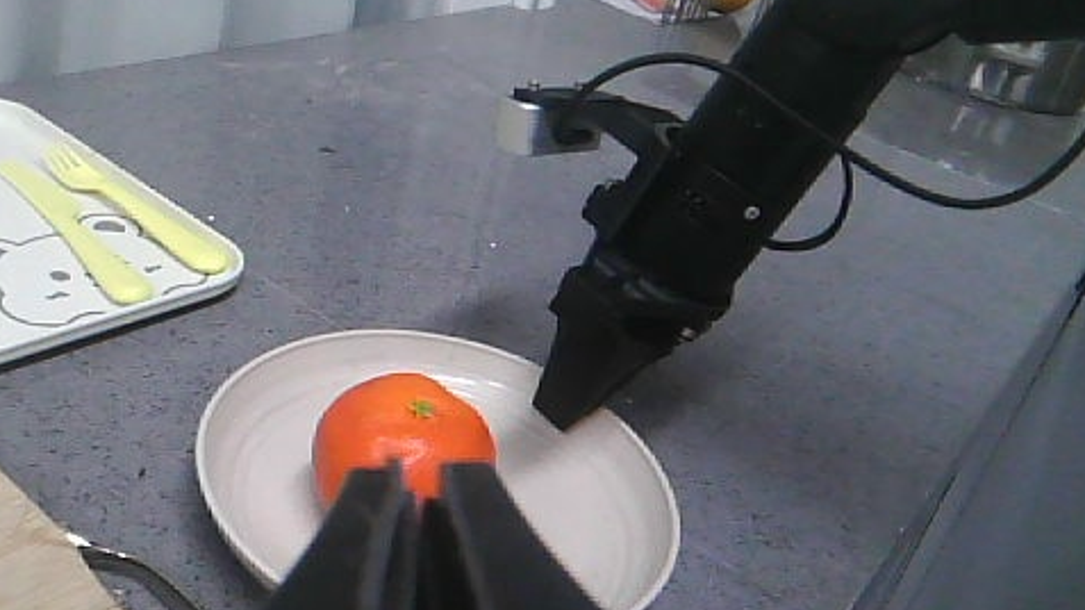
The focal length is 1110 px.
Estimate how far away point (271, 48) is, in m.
0.969
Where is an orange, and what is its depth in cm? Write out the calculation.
Location: (394, 417)
Edge pixels: (315, 443), (490, 430)
Apparent size = sqrt((490 - 315)^2 + (443 - 430)^2) = 175 px
Real size: about 6.9 cm
Depth = focal length * real size / apparent size = 1110 * 6.9 / 175 = 43.8 cm
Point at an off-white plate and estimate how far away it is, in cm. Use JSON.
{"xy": [590, 488], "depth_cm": 49.2}
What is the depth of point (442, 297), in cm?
63.7
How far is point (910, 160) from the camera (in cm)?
102.2
